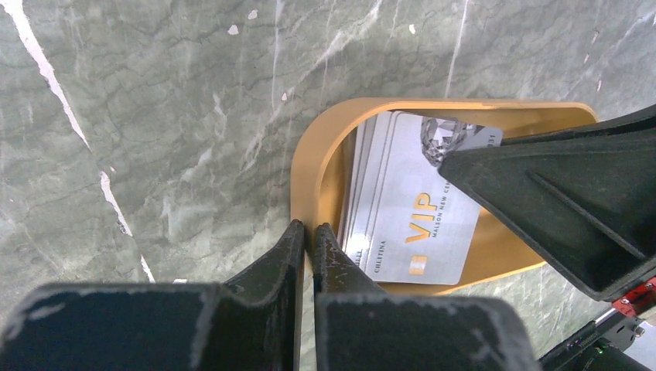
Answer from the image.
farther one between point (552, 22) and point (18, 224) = Point (552, 22).
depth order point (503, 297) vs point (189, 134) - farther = Point (503, 297).
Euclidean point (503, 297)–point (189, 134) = 284 mm.
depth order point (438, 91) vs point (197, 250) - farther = Point (438, 91).
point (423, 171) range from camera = 162 mm.
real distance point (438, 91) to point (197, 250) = 158 mm.
